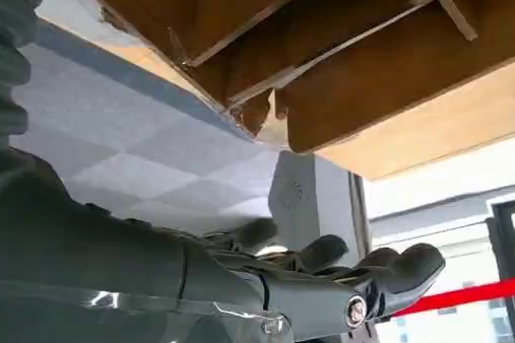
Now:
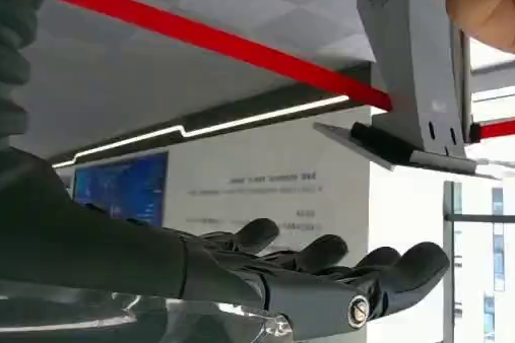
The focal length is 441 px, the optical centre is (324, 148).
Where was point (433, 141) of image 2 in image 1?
[351, 340]
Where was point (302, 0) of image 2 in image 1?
[206, 172]
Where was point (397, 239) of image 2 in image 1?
out of view
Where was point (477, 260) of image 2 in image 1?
out of view
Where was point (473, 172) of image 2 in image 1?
out of view
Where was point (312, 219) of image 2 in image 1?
out of view
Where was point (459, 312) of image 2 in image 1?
out of view
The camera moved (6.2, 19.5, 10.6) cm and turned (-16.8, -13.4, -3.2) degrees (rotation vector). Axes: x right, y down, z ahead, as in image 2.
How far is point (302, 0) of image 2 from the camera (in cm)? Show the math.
In image 1: (206, 172)
Lens distortion: small
Corrected for the turn = (206, 172) rotated by (16.8, 13.4, 3.2) degrees = (313, 38)
Shift in y = 38 − 0 = 38 px
Pixels from centre = 38 − 148 = -110 px
Depth = (focal length × move down − pixels from centre × move ahead) ÷ shift = (441 × 19.5 − (-110) × 10.6) ÷ 38 = (8599.5 − (-1166)) ÷ 38 = 9765.5 ÷ 38 = 257.0 cm
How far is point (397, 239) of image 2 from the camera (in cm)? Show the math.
In image 1: out of view, so can't triangulate
Depth by eye ≈ 360.3 cm
